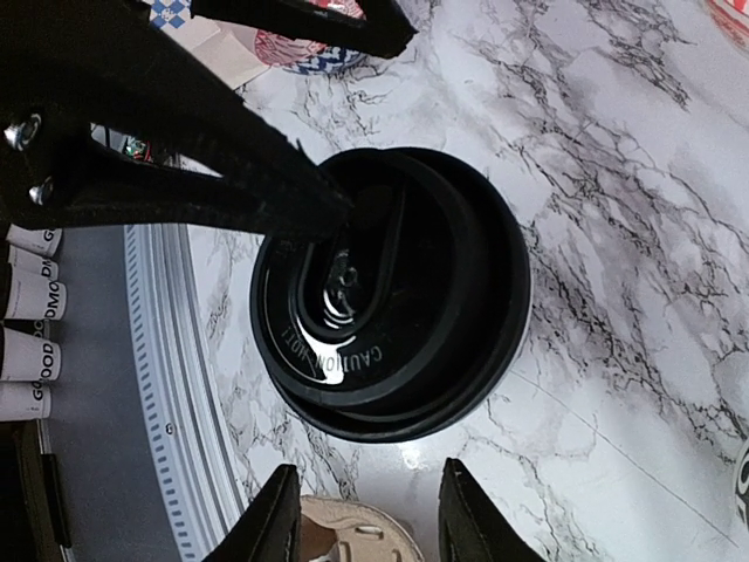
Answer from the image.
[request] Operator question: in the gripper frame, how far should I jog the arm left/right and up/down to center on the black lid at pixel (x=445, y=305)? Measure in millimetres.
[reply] Move 16 millimetres to the right and 45 millimetres up.
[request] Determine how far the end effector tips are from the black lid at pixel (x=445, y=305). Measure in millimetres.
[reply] I'd put it at 49 millimetres.
